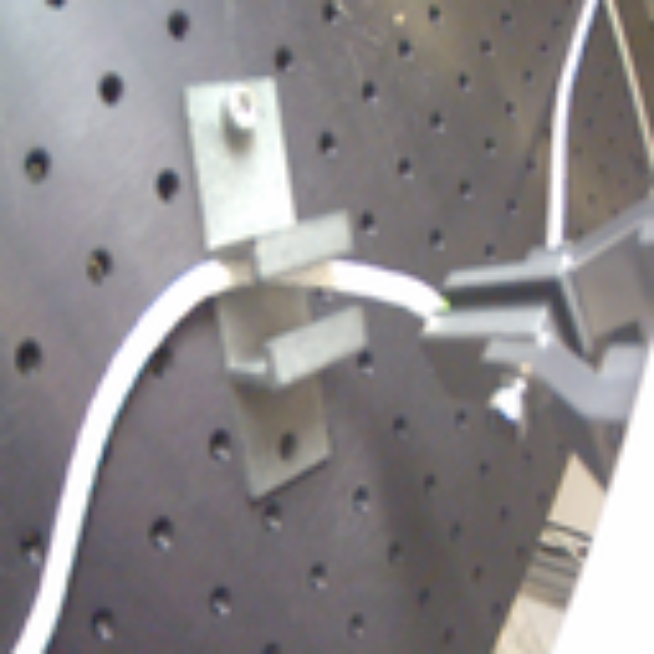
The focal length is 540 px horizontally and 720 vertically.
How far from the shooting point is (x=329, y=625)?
0.555 feet

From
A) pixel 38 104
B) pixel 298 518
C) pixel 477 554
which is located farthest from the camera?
pixel 477 554

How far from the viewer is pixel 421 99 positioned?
19.5 cm

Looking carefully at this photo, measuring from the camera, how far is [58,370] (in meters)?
0.118

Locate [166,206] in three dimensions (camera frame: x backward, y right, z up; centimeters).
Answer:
(-13.5, -4.3, 2.4)

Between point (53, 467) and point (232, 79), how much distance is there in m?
0.093

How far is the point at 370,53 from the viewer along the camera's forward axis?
0.587 feet

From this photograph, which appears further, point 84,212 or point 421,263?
point 421,263

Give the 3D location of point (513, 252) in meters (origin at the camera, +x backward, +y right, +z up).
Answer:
(-0.232, 0.082, 0.026)

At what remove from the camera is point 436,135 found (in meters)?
0.200

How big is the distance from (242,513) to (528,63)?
0.690 ft

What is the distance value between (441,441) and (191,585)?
105mm

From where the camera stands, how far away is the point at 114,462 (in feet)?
0.416

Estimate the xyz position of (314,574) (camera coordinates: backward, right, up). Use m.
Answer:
(-0.172, -0.006, -0.061)

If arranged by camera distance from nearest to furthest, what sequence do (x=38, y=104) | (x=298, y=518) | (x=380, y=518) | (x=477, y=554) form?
(x=38, y=104) → (x=298, y=518) → (x=380, y=518) → (x=477, y=554)

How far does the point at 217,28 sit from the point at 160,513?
103 mm

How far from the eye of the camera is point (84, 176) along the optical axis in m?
0.121

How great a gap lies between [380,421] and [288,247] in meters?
0.073

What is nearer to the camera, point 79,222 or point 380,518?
point 79,222

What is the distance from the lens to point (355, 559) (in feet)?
0.576

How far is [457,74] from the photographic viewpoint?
0.209 m

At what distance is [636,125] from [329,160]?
0.296m

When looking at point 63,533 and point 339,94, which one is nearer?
point 63,533
